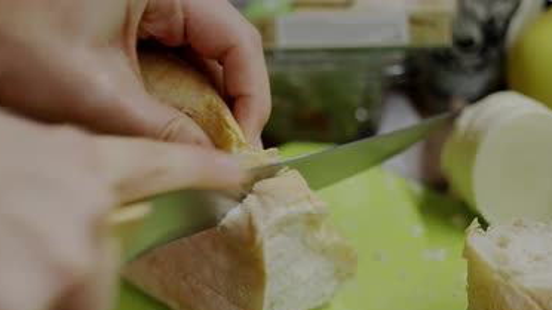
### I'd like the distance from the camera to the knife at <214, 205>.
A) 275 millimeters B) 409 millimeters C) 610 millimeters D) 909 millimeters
C

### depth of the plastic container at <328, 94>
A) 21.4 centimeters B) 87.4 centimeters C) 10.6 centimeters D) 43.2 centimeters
B

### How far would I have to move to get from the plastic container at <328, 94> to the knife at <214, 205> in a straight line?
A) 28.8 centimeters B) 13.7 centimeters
A

